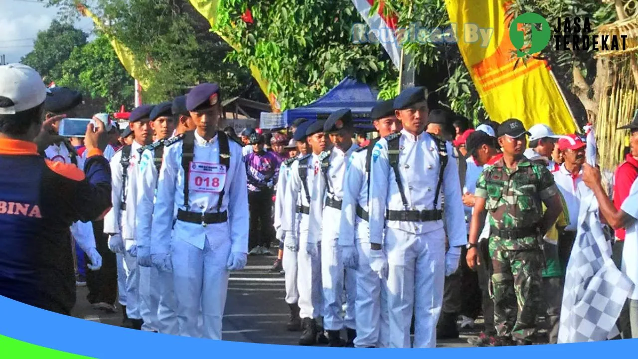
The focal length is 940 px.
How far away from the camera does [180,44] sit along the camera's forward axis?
267 inches

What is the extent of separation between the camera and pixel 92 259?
700 centimetres

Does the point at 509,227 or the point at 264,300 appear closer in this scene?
the point at 509,227

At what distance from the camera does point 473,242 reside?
621 cm

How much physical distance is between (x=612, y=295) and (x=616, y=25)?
6.20ft

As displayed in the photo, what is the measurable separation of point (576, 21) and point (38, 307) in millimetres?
3947

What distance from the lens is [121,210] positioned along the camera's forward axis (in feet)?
24.5

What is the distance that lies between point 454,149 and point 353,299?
168cm

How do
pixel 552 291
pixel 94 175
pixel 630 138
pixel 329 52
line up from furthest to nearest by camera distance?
pixel 329 52, pixel 552 291, pixel 630 138, pixel 94 175

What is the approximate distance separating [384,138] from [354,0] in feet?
6.53

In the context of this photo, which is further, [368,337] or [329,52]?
[329,52]

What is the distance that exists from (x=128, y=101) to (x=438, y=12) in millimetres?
2631

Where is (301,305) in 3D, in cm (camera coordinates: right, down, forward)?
(-13, 97, 720)

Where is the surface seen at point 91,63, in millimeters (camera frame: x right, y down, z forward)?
(-1510, -772, 6234)

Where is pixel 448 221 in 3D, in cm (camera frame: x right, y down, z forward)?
(79, 26, 570)

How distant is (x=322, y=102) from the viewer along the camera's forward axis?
834 centimetres

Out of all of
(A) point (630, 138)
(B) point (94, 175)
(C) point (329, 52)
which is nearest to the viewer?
(B) point (94, 175)

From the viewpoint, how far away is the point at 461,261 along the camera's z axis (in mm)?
7320

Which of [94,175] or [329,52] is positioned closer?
[94,175]

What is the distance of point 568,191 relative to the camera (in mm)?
6500

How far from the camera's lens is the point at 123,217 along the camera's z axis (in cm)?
744

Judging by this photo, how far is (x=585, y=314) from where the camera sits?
17.6 feet

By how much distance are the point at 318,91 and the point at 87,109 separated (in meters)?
2.46
